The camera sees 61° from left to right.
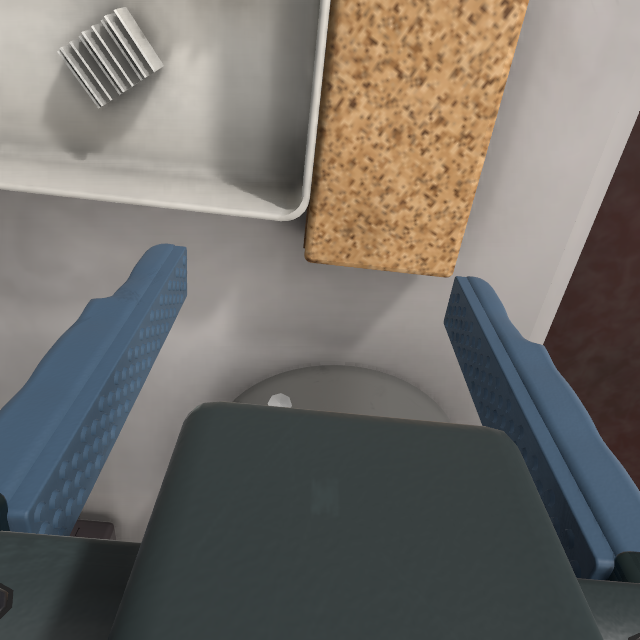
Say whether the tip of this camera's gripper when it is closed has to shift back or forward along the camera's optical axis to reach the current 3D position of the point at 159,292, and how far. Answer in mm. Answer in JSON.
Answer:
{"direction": "back", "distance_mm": 33}

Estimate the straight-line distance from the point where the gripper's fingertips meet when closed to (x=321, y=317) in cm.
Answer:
10.3

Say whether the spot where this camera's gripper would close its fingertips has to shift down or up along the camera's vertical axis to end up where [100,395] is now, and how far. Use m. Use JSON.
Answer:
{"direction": "down", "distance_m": 0.024}

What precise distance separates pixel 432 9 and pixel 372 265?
3.61 inches

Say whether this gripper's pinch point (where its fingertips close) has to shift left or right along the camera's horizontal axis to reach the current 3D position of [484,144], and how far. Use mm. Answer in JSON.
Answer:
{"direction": "right", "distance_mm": 59}

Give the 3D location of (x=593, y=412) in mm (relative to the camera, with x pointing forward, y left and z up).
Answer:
(1295, -649, -219)

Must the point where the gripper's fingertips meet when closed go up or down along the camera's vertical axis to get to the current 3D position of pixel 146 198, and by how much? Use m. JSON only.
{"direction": "up", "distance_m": 0.035}

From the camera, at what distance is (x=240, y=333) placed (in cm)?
27.8

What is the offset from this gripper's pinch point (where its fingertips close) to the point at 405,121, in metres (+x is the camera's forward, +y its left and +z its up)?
(0.022, -0.030, 0.059)

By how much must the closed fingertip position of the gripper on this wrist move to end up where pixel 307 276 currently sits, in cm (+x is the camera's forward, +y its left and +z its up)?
(9.0, 0.6, 1.0)

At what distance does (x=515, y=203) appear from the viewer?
0.236m

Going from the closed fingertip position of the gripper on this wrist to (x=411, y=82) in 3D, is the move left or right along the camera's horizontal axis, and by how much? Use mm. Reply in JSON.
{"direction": "right", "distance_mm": 31}

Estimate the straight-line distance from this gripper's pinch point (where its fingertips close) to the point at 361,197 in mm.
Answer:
54

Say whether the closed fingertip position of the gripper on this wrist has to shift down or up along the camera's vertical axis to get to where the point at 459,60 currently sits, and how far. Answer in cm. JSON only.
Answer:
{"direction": "up", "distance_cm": 7.5}

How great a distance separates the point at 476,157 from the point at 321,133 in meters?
0.056

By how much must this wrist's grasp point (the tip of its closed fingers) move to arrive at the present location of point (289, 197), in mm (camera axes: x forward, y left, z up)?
(50, 12, 38)

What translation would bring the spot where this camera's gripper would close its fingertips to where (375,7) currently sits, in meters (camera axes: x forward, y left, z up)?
(0.003, -0.018, 0.088)

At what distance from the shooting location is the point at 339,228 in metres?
0.213

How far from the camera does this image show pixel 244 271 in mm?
258

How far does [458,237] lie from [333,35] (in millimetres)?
86
